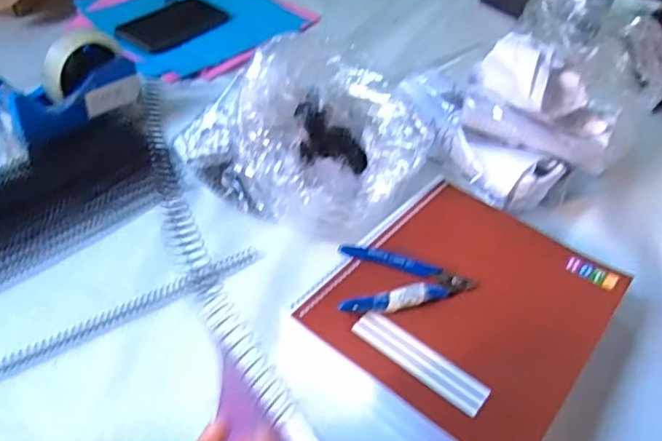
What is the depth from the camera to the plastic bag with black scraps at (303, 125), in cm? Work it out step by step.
Edges: (237, 75), (384, 207)
Physical span across the line of sight: about 20.1 cm
Span in the image = sqrt((384 - 237)^2 + (207 - 75)^2) = 198 px
Focal length: about 570 px
Distance from the camera = focal length * physical span / span in the image = 570 * 20.1 / 198 = 57.9 cm
